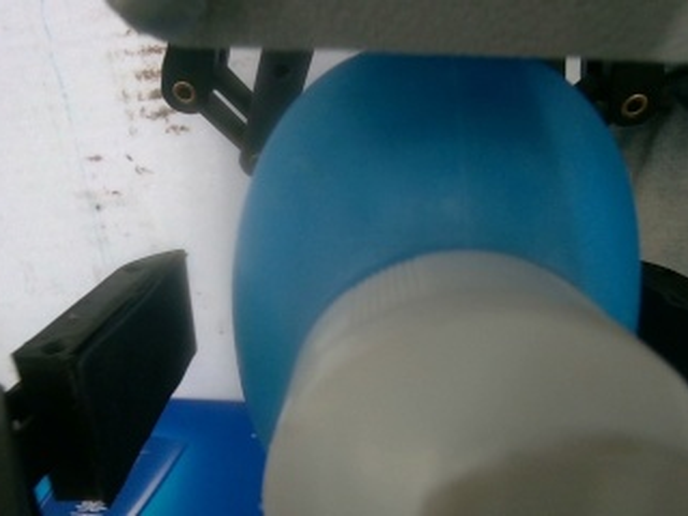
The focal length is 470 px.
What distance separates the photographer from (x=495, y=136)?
0.247ft

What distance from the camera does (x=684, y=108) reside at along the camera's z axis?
0.380 metres

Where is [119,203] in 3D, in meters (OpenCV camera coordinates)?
(-0.145, -0.035, 0.299)

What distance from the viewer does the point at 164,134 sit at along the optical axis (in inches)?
11.07

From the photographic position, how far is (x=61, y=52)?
10.70 inches

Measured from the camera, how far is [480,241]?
0.078m

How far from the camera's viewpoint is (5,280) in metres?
0.328

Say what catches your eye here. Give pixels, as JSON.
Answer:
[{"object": "blue bottle", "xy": [435, 203]}, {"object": "white cap", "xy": [486, 409]}]

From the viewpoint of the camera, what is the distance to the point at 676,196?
35.8cm

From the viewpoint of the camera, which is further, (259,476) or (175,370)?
(259,476)

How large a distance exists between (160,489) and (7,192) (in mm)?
215

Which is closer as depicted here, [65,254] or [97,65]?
[97,65]

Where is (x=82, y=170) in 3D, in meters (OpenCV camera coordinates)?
(-0.166, -0.055, 0.295)

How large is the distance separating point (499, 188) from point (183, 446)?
292 millimetres

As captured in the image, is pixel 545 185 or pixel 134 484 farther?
pixel 134 484

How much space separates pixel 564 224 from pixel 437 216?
0.068 feet

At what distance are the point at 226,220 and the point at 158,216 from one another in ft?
0.150

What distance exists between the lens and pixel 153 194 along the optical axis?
0.295m
